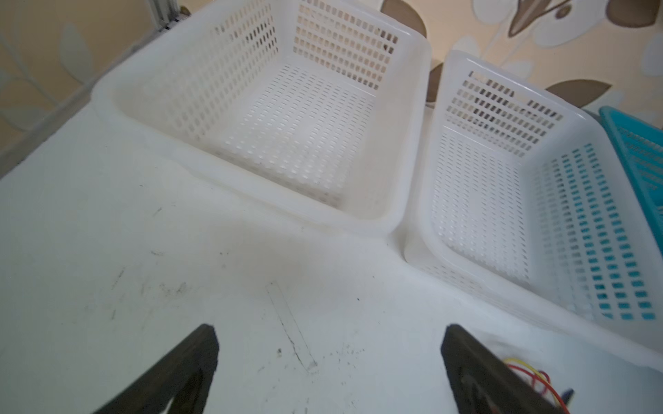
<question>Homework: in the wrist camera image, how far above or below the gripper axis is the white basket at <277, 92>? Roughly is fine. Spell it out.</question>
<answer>Up: eight centimetres</answer>
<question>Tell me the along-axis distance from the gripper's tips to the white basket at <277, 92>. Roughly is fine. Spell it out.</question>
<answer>Thirty-five centimetres</answer>
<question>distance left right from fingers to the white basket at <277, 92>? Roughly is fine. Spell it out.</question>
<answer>Left: eight centimetres</answer>
